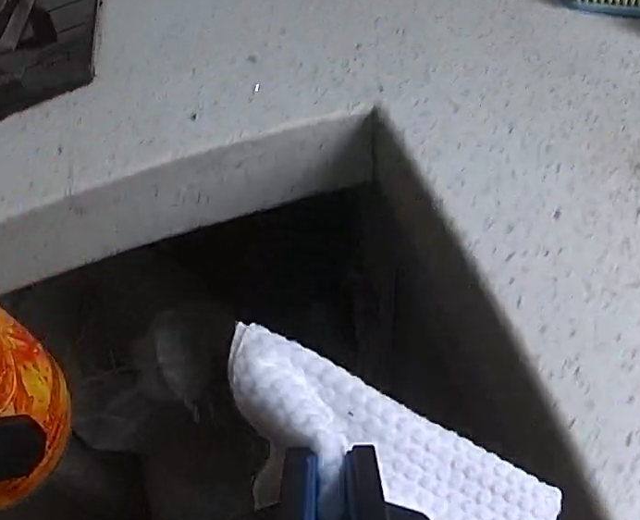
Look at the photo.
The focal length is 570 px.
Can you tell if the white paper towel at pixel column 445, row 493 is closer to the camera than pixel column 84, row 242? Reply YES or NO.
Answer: YES
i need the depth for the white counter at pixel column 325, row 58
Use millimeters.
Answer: The camera is 290 mm from the white counter at pixel column 325, row 58.
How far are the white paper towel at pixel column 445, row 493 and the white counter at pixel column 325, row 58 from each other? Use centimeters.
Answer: The distance is about 24 cm.
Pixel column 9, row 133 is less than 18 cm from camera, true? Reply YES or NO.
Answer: NO
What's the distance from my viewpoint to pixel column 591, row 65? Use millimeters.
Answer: It's about 277 mm away.
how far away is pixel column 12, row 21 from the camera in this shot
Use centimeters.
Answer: Looks like 38 cm.
